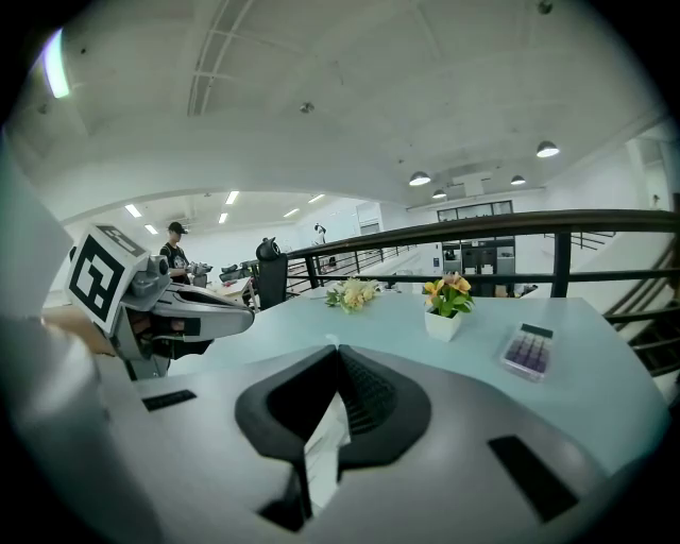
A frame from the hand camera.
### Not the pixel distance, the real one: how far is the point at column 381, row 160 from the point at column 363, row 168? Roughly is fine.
0.7 m

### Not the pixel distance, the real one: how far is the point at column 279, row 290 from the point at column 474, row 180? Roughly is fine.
6.2 m

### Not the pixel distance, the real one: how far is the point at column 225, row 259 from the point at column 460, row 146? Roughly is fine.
7.6 m

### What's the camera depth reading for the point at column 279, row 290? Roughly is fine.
1.2 m

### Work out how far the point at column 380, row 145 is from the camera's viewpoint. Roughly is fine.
3.2 m

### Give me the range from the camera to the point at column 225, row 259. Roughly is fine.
4.5 m

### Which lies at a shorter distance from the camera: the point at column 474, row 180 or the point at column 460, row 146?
the point at column 460, row 146

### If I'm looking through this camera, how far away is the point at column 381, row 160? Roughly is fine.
3.8 m

